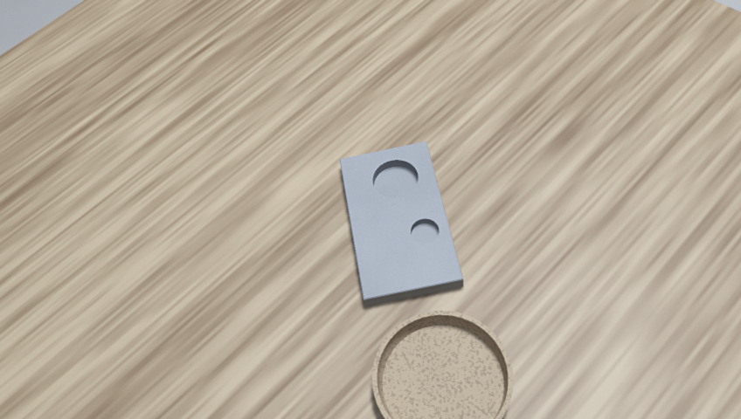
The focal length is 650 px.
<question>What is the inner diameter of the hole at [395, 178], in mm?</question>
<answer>26 millimetres</answer>
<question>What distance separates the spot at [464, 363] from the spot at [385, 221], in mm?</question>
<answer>87 millimetres</answer>
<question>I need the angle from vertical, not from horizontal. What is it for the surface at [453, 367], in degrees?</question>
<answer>90°</answer>
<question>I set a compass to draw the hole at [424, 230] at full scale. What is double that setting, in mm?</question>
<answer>15 millimetres</answer>
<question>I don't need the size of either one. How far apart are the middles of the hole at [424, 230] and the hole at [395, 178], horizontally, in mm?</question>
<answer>38 millimetres</answer>
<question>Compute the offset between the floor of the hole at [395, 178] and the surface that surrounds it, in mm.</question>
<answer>6 millimetres</answer>
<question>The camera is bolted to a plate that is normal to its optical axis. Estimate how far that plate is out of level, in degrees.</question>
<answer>33°</answer>
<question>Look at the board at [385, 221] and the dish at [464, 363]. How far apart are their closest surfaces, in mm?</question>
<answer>15 millimetres</answer>
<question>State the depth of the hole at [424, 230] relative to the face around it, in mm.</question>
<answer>5 millimetres</answer>
